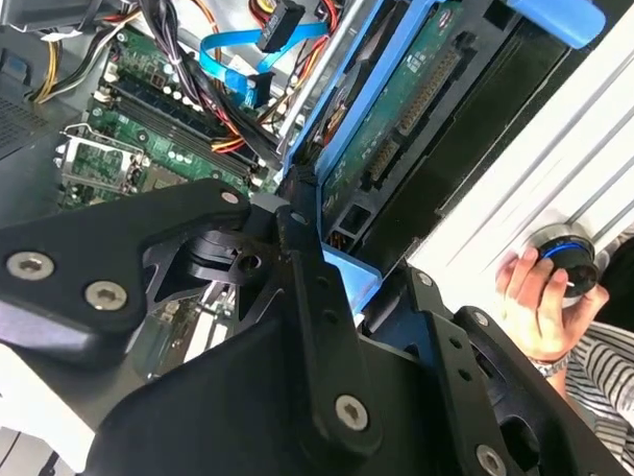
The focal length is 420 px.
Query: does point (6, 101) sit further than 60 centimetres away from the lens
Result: No
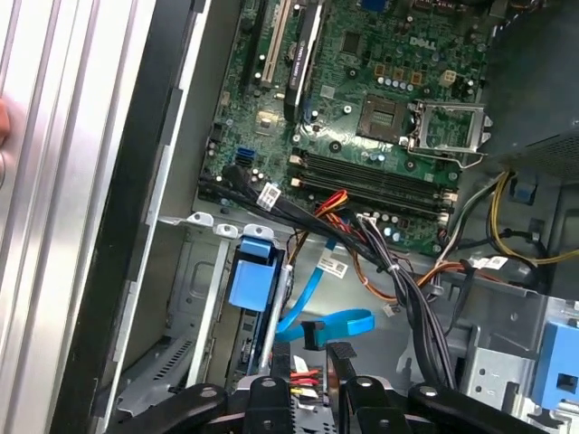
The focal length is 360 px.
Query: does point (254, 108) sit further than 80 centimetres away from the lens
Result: No
